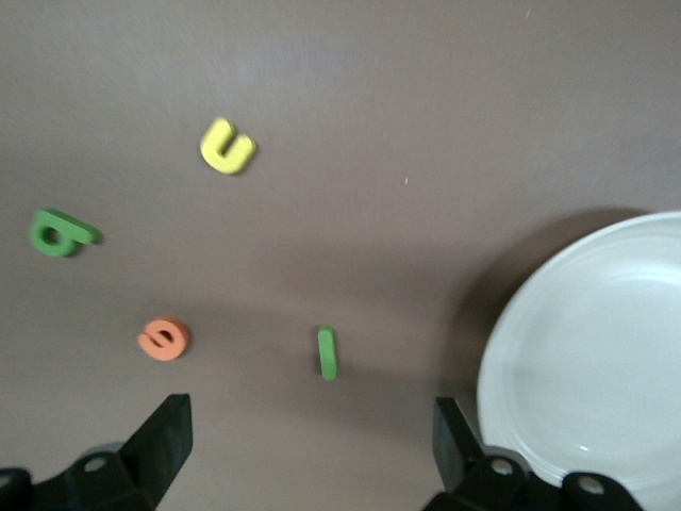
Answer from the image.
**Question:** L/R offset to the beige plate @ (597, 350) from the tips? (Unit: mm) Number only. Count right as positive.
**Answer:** 165

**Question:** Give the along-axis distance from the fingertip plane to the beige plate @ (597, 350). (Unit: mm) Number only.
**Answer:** 81

